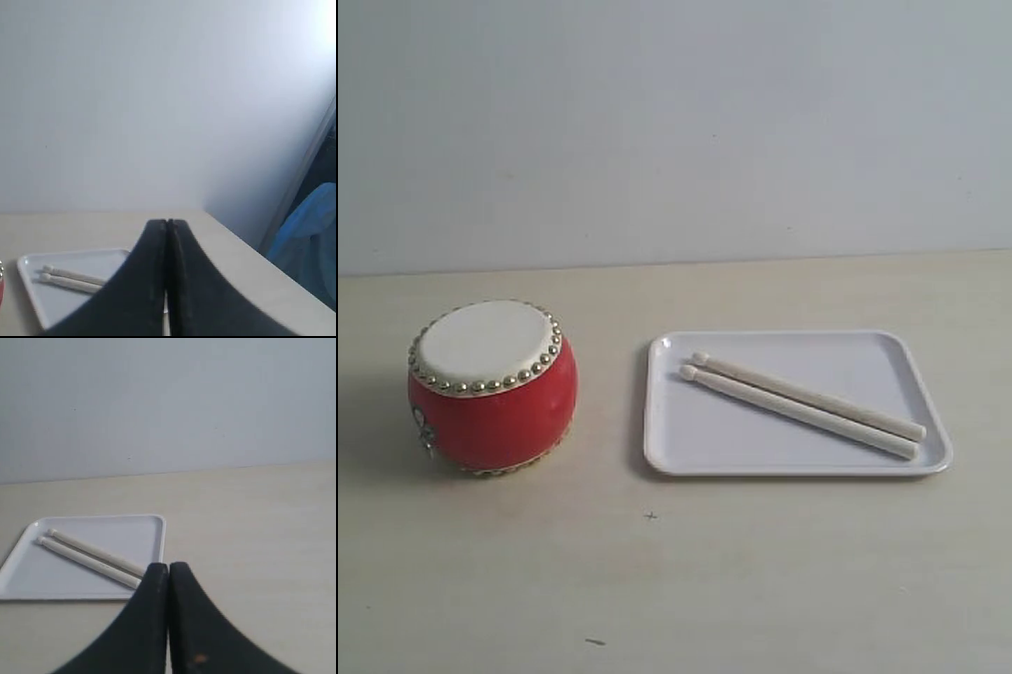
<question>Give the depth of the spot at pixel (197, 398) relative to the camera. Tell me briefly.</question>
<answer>Looks like 65.3 cm.</answer>
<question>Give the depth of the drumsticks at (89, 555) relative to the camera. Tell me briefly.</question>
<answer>Looks like 57.7 cm.</answer>
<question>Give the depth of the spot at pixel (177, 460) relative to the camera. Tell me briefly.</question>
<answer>Looks like 74.1 cm.</answer>
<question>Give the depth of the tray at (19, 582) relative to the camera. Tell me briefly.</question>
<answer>Looks like 54.0 cm.</answer>
